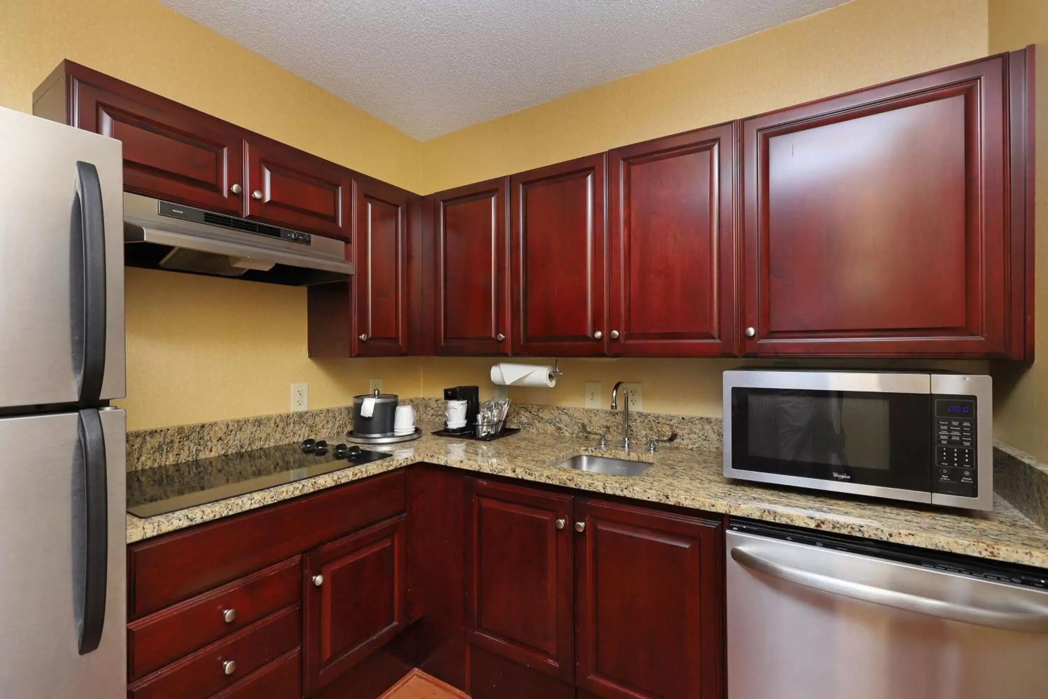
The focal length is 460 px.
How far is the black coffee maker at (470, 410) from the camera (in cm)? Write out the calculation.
Edges: (460, 386), (460, 431)
True size ≈ 23.1 cm
Size in the image = 431 − 386 = 45 px
Distance from the camera = focal length × true size ÷ size in the image = 460 × 23.1 ÷ 45 = 236.1 cm
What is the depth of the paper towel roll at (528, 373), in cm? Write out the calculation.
Edges: (490, 370), (558, 375)
True size ≈ 31.5 cm
Size in the image = √((558 − 490)² + (375 − 370)²) = 68 px
Distance from the camera = focal length × true size ÷ size in the image = 460 × 31.5 ÷ 68 = 213.1 cm
